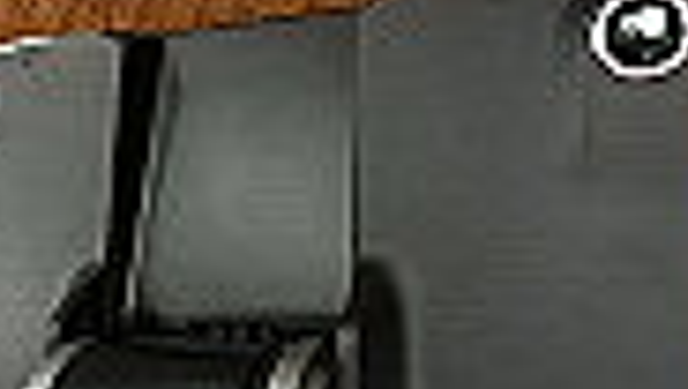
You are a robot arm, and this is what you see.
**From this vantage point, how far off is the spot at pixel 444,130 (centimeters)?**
About 41.9 centimeters.

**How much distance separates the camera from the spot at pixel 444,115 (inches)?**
About 16.6 inches.

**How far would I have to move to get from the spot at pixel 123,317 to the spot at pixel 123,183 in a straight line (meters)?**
About 0.099 meters.

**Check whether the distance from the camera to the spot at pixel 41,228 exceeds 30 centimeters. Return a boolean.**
True

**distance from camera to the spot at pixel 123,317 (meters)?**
About 0.490 meters.

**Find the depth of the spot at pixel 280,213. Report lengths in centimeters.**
About 47.1 centimeters.

